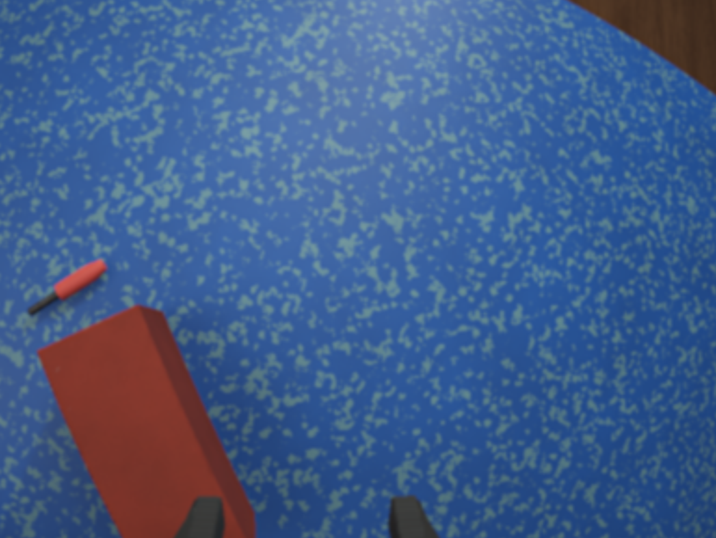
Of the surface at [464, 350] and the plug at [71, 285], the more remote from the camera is the surface at [464, 350].
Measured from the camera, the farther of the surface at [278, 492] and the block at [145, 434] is the surface at [278, 492].
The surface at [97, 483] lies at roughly 0.155 m from the camera.
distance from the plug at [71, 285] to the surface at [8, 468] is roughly 0.095 m
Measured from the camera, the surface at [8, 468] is 0.194 m away.
